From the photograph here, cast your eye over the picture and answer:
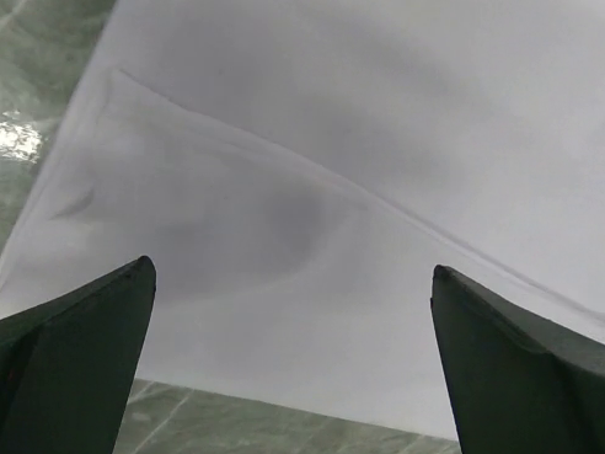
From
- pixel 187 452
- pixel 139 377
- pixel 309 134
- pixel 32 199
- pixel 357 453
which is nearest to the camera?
pixel 32 199

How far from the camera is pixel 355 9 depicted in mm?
176

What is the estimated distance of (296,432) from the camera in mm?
270

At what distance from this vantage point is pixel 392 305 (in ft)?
0.820

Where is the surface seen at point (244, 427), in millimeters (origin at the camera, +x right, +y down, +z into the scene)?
(-31, 106, 256)

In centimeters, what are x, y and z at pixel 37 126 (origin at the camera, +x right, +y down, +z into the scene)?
(-8.8, -3.4, 16.0)

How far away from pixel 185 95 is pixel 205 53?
16mm

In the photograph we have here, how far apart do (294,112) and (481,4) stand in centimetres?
8.9

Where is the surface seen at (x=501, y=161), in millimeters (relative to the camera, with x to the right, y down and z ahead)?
(96, -32, 231)

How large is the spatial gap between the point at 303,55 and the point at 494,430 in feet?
0.452

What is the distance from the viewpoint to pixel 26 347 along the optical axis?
0.085 m

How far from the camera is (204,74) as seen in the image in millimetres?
169

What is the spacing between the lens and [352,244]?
0.224 m

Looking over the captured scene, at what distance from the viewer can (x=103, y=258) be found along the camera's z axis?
18.8 cm

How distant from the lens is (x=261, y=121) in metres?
0.184

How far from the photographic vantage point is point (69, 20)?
0.490ft

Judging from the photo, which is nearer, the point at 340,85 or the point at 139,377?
the point at 340,85

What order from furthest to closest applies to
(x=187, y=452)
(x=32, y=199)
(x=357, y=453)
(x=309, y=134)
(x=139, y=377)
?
(x=357, y=453) → (x=187, y=452) → (x=139, y=377) → (x=309, y=134) → (x=32, y=199)

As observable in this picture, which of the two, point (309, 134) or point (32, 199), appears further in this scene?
point (309, 134)

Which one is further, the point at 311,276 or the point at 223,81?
the point at 311,276

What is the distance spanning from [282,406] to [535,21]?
8.74 inches

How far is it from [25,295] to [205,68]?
0.111 metres

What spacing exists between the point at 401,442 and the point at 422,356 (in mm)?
71
